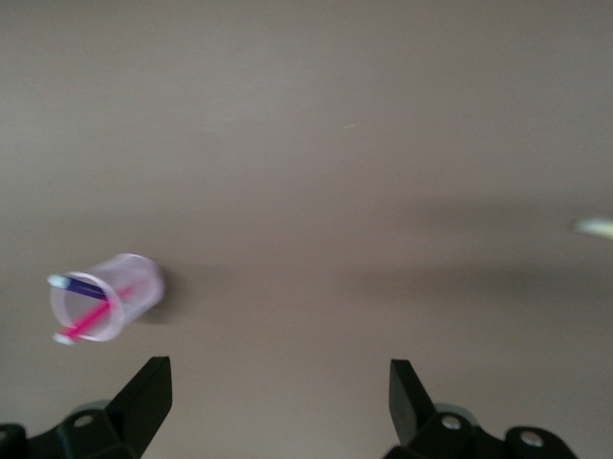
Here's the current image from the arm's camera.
[request] Estimate the true distance between the point at (426,226) and the point at (61,137). Measure in cm. No need to be exact. Format: JSON
[reply] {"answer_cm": 51}
[request] As seen in the photo, which lies farther from the camera: the point at (376,16) or the point at (198,364)? Format: JSON
[reply] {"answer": "point at (198,364)"}
[request] I need the depth offset of the point at (61,137) relative to the point at (578,351), please. Measure in cm. No need to be exact. Format: JSON
[reply] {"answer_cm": 7}
[request] how about the point at (306,42), is it farther than 100 cm from the camera
Format: JSON
[reply] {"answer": false}
[request] Report the point-to-point distance between the point at (578,351) and the point at (198,364). Measure in cm. No need to be exact. Format: JSON
[reply] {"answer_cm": 51}
[request] Distance of the point at (376,16) relative to the point at (503,120) (cm)? No need to be exact. Format: JSON
[reply] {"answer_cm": 18}
[request] Checking: how far is the point at (503,120) from my camera right now (cm)? No need to be exact. Format: JSON
[reply] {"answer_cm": 41}
